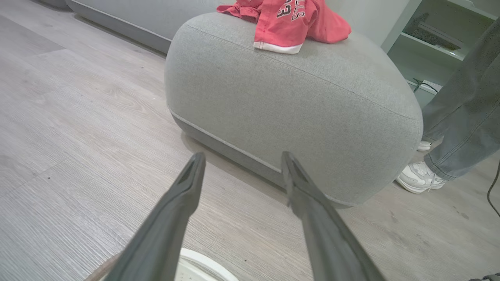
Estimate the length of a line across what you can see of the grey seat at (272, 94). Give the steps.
Real size ≈ 55.8 cm
Edge pixels: (166, 57), (417, 145)
Size in the image = √((417 − 166)² + (145 − 57)²) = 266 px
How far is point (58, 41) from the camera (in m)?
0.944
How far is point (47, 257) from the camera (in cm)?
32.1
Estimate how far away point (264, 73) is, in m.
0.370
